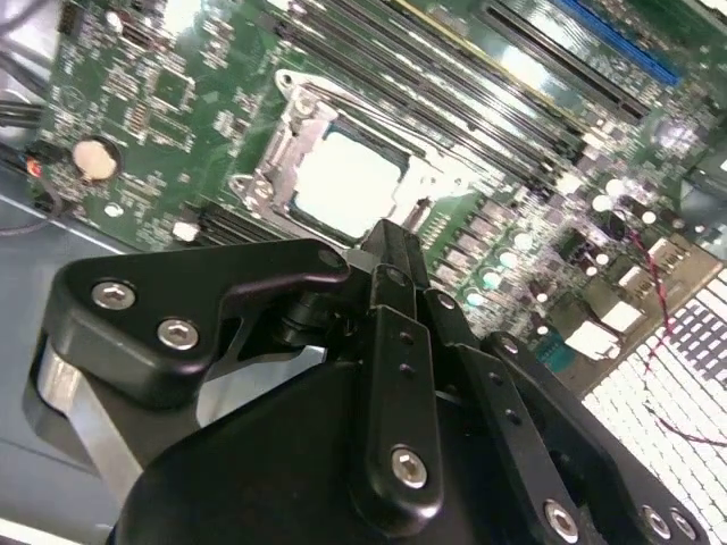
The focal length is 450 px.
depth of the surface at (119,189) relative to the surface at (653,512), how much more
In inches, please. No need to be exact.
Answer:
The gap is 6 inches.
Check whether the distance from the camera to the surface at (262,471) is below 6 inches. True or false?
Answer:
true
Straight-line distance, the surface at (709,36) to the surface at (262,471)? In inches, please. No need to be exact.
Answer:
Around 10 inches, point to point.
